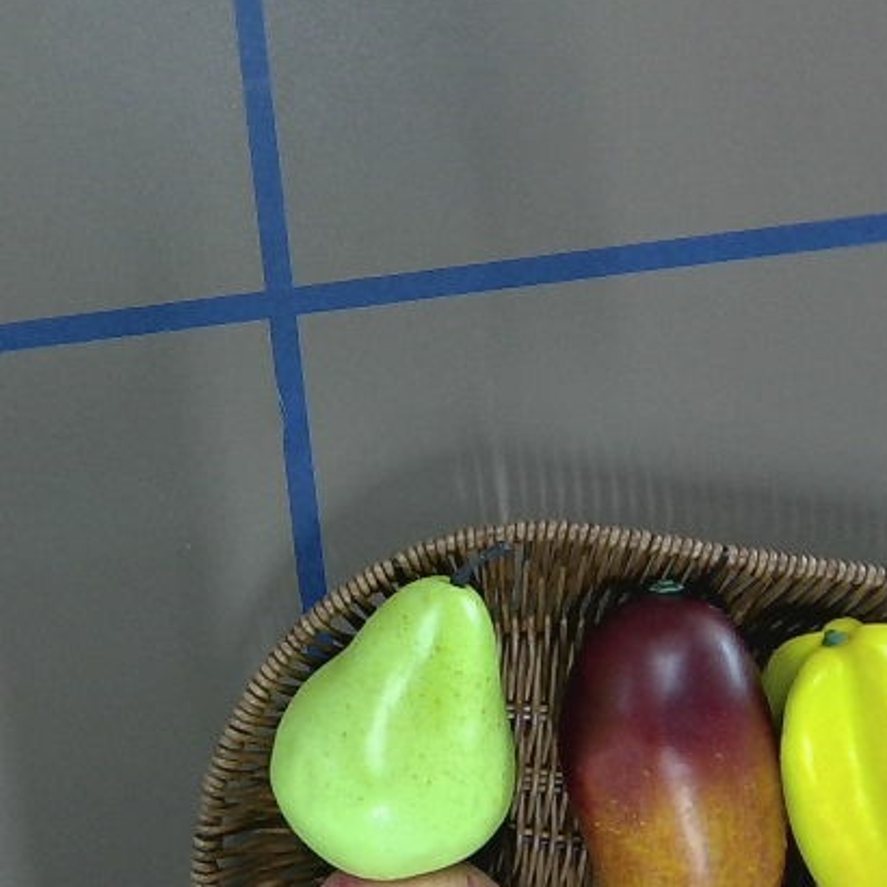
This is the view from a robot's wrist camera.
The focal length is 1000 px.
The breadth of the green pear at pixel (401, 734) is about 6.8 cm.
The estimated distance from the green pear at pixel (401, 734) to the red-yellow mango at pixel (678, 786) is 8.3 cm.
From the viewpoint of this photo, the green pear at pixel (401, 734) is 28.8 cm away.
